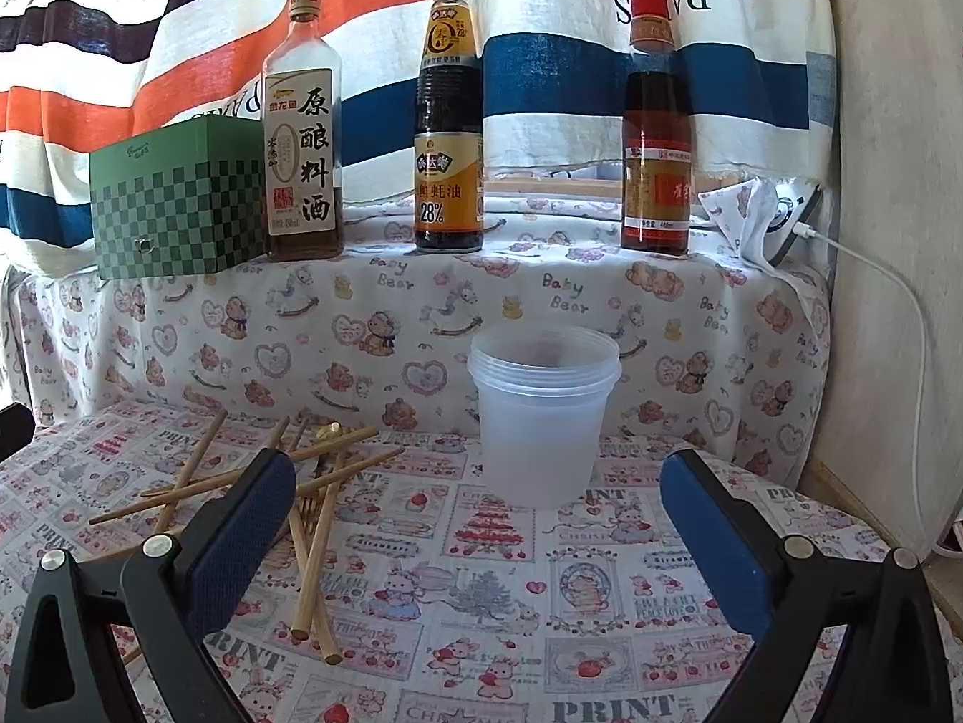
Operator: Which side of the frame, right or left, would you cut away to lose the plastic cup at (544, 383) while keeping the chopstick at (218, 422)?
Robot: right
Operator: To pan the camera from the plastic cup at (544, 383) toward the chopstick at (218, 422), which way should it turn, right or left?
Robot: left
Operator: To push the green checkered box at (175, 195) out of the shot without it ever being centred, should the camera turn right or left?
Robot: right
